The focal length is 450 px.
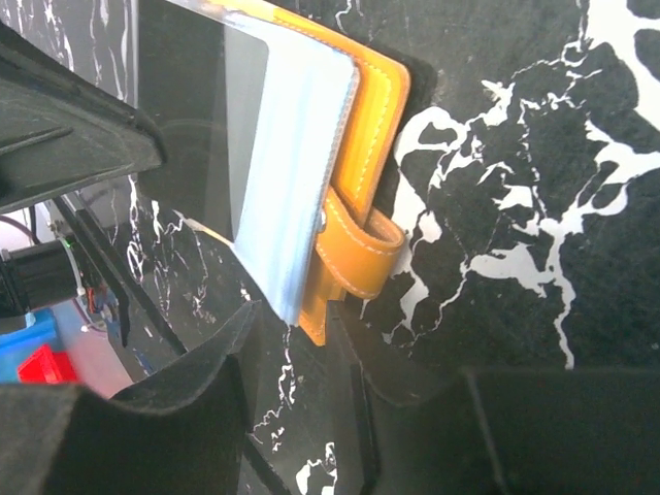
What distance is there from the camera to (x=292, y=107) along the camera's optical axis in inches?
5.28

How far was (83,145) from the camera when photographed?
0.565ft

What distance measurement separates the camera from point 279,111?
13.9 cm

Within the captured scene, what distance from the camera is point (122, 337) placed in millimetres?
409

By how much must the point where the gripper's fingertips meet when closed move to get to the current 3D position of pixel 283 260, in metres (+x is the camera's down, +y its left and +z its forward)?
(-0.016, 0.004, 0.004)

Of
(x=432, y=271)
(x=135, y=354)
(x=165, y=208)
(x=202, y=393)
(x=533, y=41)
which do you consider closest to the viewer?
(x=202, y=393)

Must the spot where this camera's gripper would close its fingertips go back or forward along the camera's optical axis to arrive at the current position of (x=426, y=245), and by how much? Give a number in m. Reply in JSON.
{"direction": "back", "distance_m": 0.022}

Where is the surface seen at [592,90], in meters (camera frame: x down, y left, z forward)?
(-0.030, -0.049, 0.088)

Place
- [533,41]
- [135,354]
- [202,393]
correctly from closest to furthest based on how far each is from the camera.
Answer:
[202,393] < [533,41] < [135,354]

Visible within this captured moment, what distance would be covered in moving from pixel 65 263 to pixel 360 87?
1.309 ft

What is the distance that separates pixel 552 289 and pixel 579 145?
0.032 meters

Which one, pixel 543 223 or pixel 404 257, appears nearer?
pixel 543 223

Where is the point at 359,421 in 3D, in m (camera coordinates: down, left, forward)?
(0.027, -0.004, 0.069)

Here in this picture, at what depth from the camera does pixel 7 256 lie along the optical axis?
1.289 ft

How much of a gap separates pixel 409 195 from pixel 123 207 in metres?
0.249

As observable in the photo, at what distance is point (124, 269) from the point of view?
1.152 ft

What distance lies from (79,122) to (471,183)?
14.6 centimetres

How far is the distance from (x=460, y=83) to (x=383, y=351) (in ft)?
0.209

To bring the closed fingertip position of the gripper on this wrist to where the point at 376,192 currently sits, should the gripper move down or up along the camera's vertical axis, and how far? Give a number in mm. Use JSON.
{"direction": "up", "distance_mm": 37}

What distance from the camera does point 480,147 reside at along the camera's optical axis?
107mm

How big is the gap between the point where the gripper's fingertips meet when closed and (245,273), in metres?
0.063

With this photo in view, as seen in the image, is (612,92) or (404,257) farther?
(404,257)

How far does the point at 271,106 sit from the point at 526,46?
76 millimetres

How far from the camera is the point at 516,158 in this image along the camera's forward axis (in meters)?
0.102

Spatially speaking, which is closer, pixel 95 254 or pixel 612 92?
pixel 612 92

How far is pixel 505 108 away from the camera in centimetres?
10.0

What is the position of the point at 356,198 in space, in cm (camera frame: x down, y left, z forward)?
(-1.4, -0.7, 12.8)
